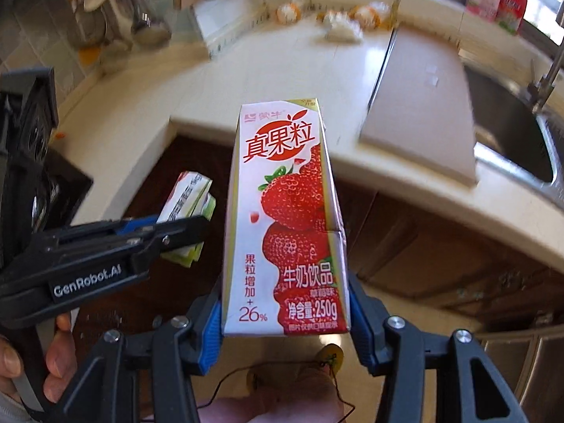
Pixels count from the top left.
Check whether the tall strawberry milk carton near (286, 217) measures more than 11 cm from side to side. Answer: no
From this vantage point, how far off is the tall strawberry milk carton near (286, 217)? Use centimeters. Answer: 10.2 cm
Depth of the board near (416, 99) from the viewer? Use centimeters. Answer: 29.4 cm
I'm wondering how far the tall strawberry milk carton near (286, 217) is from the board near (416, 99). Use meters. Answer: 0.320 m
